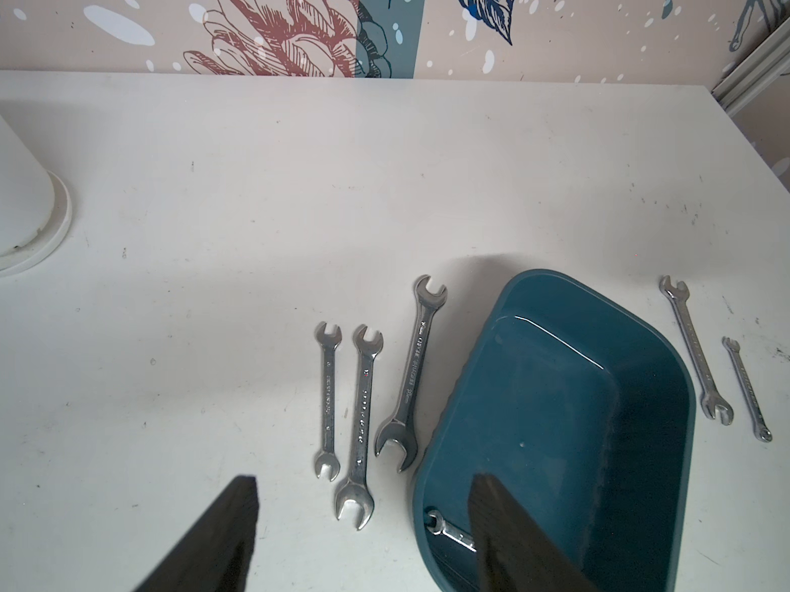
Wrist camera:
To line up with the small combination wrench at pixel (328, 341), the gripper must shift left.
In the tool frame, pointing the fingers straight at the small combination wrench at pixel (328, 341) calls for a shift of 1.4 inches to the left and 3.5 inches down.
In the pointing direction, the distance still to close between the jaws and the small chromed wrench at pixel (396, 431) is 5.8 inches.
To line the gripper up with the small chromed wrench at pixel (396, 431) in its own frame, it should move 1.0 inches to the right and 5.5 inches down.
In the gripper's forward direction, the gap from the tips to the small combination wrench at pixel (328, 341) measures 7.9 inches.
